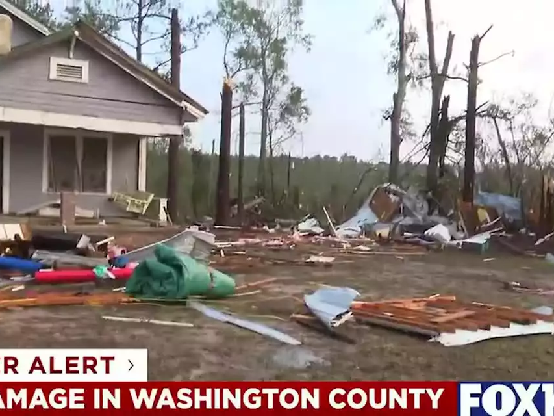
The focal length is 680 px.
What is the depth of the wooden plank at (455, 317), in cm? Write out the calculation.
Opposite edges: (430, 321), (473, 310)
Real size ~ 30.1 cm
Apparent size = sqrt((473 - 430)**2 + (321 - 310)**2) = 44 px
Depth = focal length * real size / apparent size = 680 * 30.1 / 44 = 465.2 cm
